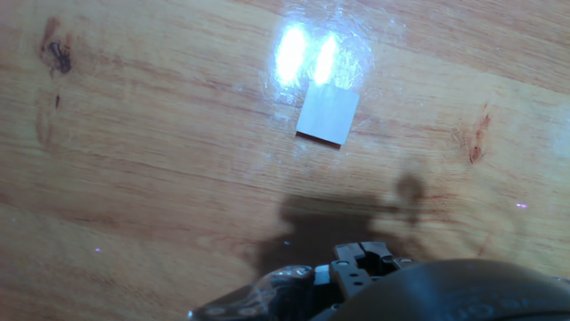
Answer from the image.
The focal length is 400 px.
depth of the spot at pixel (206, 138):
43.0 cm
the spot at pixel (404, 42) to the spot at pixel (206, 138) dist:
22.8 cm
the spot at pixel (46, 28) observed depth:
42.6 cm
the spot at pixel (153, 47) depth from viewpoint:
42.3 cm
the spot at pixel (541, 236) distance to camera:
42.5 cm
